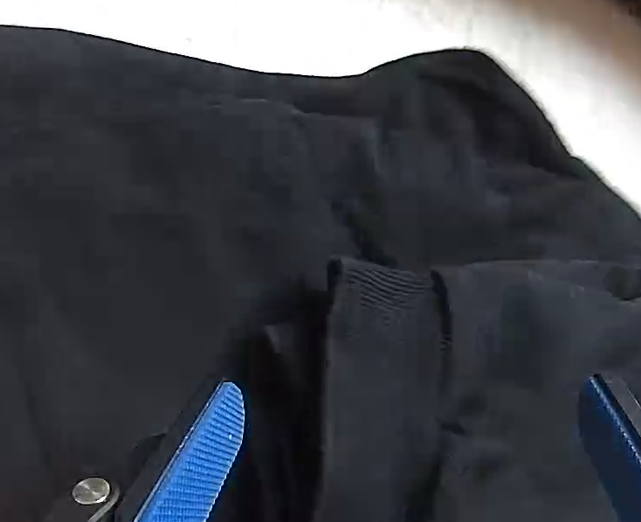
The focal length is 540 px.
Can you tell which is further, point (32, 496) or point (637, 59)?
point (637, 59)

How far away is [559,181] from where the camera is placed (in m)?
0.213

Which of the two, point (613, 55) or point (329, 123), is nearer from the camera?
point (329, 123)

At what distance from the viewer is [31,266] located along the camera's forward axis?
15.0 centimetres

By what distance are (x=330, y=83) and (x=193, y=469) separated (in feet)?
0.504

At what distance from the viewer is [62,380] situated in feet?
0.473

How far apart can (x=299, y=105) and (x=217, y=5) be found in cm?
6.3

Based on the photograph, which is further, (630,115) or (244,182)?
(630,115)

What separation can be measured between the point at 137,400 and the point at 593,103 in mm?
258

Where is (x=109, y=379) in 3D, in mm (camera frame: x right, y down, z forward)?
(-63, 35, 149)

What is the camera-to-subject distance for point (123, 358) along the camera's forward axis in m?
0.152

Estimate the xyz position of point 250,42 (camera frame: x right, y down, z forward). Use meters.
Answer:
(-0.031, -0.087, 0.204)

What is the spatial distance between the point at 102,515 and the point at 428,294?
4.24 inches

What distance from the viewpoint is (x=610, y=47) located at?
283 millimetres

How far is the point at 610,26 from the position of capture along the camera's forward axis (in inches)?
11.54

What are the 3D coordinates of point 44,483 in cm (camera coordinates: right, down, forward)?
(-8.3, 6.5, 13.3)

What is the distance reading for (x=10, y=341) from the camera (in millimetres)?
142

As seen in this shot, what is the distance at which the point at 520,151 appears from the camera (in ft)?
0.699

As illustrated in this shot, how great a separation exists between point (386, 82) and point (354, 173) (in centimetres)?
4.5

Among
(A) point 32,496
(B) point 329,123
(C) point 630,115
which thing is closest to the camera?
(A) point 32,496

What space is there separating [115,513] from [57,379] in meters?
0.084

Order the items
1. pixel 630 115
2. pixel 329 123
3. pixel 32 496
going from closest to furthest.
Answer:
pixel 32 496 < pixel 329 123 < pixel 630 115

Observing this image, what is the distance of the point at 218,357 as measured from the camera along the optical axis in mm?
160
